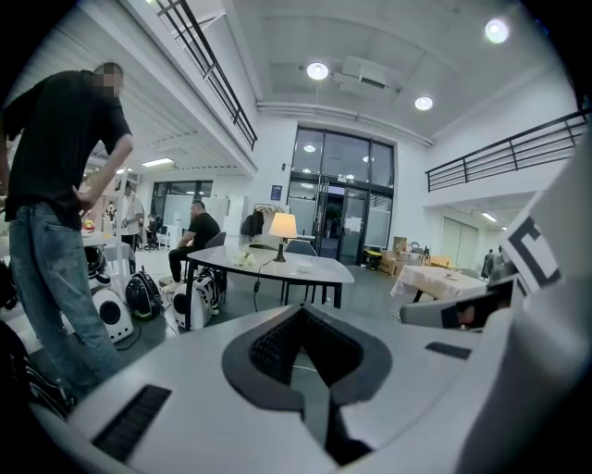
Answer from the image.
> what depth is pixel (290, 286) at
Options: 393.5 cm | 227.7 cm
227.7 cm
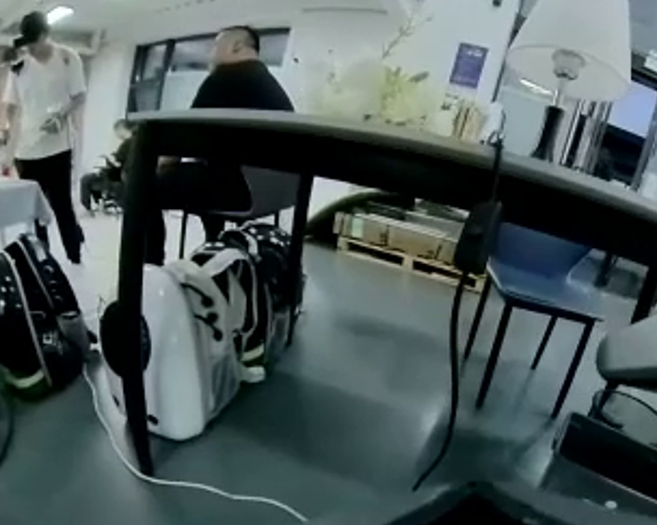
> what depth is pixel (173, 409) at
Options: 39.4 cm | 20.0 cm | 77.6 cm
77.6 cm
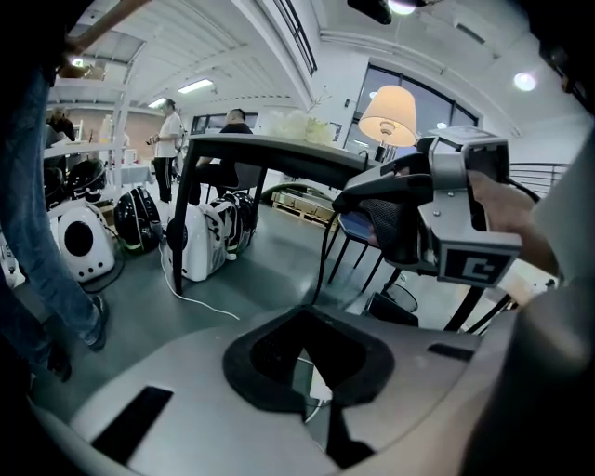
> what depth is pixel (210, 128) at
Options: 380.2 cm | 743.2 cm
380.2 cm
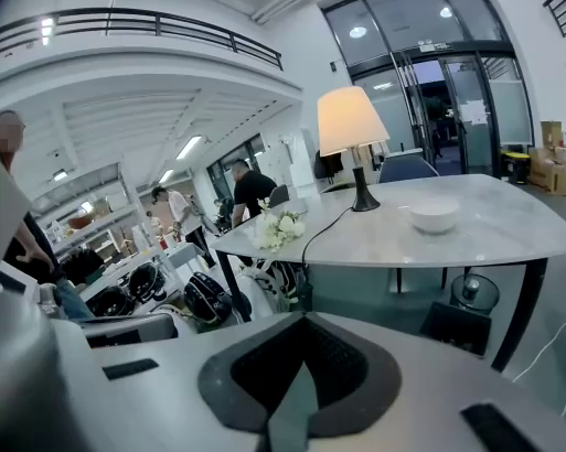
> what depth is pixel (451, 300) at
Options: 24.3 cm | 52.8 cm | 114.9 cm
52.8 cm
